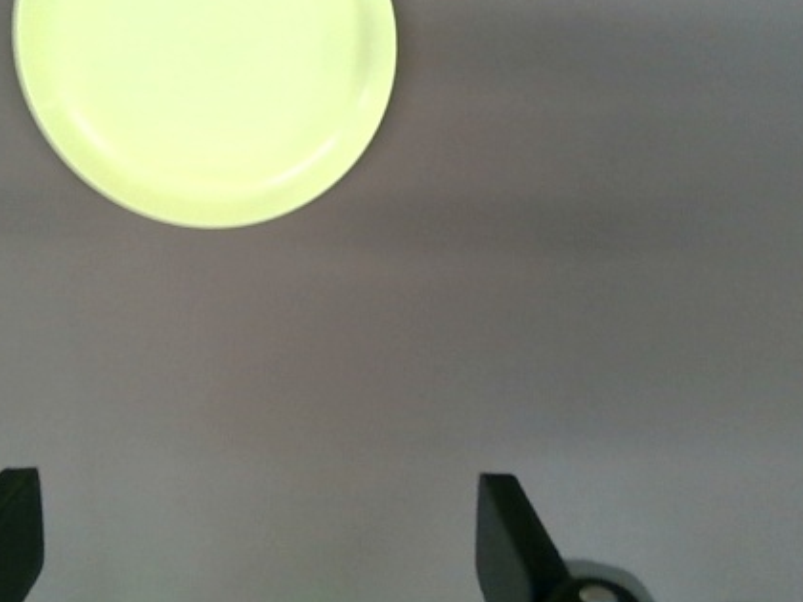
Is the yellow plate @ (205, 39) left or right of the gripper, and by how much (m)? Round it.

Left 0.04 metres.

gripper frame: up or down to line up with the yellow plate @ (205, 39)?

Up.

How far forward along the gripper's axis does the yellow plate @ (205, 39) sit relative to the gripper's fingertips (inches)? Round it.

Around 9 inches.

